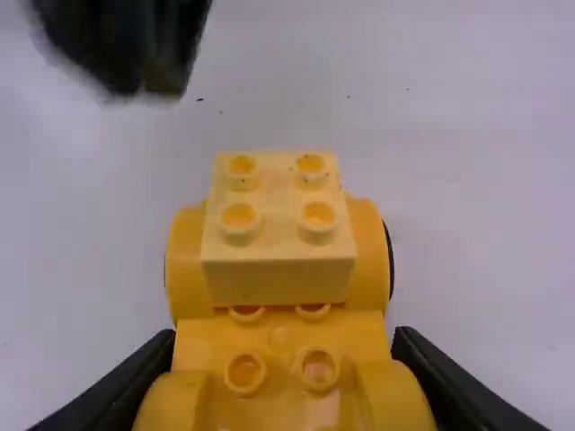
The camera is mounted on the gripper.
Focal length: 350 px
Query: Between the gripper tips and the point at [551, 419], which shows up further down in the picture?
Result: the point at [551, 419]
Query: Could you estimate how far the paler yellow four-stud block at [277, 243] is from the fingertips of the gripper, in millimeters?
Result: approx 35 mm
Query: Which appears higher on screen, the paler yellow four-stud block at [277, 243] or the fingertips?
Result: the paler yellow four-stud block at [277, 243]
